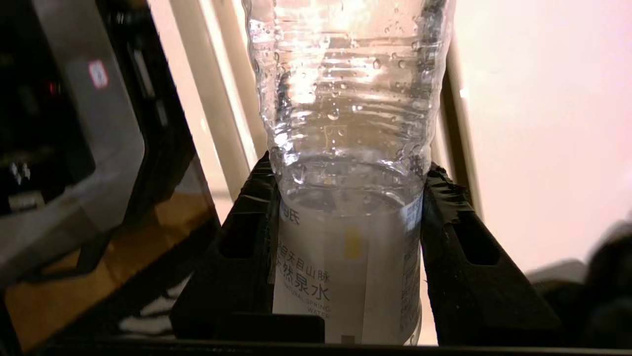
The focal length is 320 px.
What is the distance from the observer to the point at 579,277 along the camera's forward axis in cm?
24.2

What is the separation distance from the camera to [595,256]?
23.5 centimetres

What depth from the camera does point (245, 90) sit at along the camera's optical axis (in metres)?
0.325

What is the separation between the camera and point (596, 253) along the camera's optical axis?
0.235m

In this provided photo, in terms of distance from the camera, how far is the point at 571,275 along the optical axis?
24.3 cm

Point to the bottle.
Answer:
[345, 98]

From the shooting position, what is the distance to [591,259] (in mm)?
237

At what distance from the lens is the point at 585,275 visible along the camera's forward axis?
24.1cm

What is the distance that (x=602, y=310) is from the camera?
0.769ft

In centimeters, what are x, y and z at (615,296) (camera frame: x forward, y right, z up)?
(23.3, 22.0, -8.6)
